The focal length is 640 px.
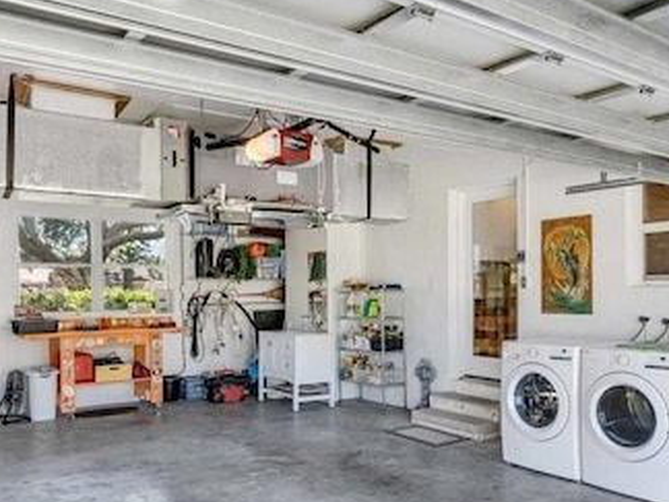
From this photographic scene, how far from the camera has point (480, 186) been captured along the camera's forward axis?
6.65 meters

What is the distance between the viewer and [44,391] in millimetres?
6989

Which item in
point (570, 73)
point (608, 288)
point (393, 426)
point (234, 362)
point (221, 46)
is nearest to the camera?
point (221, 46)

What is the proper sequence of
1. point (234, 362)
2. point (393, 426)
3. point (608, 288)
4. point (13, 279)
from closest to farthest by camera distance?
point (608, 288) → point (393, 426) → point (13, 279) → point (234, 362)

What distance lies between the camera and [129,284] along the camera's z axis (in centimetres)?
829

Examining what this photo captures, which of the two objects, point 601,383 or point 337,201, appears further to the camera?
point 337,201

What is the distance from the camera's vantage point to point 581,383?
4.44m

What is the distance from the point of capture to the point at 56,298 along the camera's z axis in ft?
25.7

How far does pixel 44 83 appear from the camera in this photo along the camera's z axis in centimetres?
443

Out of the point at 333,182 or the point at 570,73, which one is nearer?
the point at 570,73

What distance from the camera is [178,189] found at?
5.01 m

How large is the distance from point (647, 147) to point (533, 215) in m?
2.46

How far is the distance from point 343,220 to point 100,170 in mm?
2397

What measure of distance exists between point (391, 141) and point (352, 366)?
2.70 metres

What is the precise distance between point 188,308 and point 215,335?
0.55 meters

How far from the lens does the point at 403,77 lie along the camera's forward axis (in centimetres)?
241

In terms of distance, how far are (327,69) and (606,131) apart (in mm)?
1633

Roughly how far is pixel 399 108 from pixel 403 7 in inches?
38.0

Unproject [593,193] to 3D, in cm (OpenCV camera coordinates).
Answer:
(222, -48, 547)

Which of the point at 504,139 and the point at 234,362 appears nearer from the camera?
the point at 504,139

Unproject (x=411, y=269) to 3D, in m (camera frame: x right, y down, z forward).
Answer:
(0.90, 0.23, 7.38)

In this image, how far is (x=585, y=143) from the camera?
409 centimetres

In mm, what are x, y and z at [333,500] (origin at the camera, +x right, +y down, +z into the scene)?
(-3, 1662, 4133)
